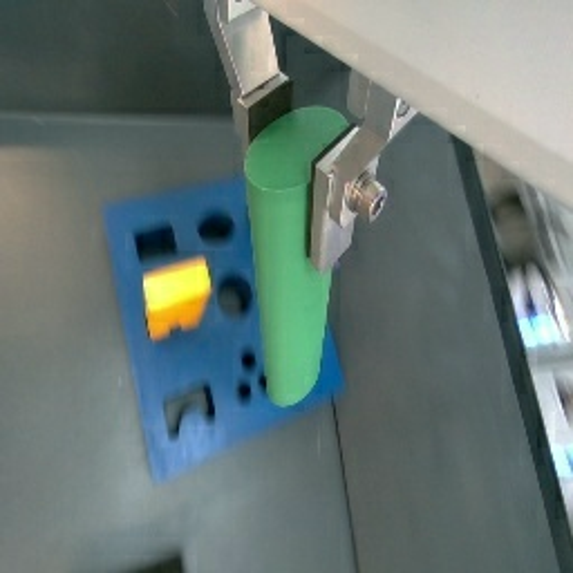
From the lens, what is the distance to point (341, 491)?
453mm

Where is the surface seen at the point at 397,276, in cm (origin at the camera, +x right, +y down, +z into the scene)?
(14.8, -0.9, 44.1)

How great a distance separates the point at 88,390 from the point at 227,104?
334mm

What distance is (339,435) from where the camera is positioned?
0.462 m

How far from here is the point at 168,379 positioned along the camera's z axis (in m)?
0.368

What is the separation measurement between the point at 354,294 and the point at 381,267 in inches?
1.74

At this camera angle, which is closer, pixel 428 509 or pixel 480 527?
pixel 480 527

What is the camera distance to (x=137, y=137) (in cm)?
46.5

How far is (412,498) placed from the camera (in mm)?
409

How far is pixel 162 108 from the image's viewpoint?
0.474 meters

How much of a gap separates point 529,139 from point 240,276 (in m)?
0.370

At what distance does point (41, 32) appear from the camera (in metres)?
0.373

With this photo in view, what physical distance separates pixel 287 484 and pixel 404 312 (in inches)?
8.53

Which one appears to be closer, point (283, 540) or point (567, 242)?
point (283, 540)

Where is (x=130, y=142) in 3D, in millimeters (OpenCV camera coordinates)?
(-198, -144, 461)

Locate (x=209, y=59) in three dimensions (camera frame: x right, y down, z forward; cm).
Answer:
(-9.1, -21.8, 44.5)

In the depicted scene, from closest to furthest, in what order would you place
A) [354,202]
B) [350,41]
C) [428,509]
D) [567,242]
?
[350,41], [354,202], [428,509], [567,242]

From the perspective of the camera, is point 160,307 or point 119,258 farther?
point 119,258

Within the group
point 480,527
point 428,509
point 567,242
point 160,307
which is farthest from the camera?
point 567,242

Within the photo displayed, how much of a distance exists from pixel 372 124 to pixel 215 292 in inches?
12.55

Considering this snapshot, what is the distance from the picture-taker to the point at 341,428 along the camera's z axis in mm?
461

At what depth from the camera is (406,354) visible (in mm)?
428

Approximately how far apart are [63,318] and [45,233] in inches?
3.15
